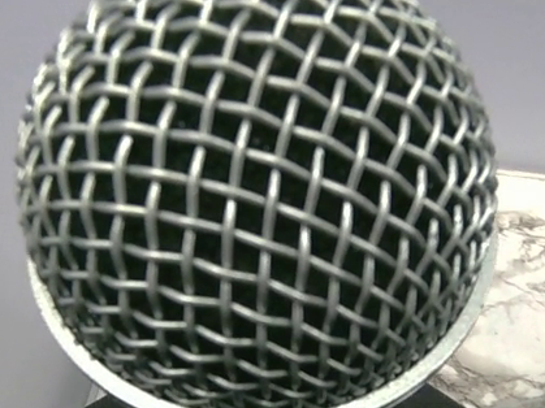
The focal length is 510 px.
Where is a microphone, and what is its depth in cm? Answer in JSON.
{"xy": [259, 183], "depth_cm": 5.9}
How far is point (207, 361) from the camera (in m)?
0.063
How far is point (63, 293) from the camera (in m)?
0.065
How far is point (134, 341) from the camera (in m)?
0.064
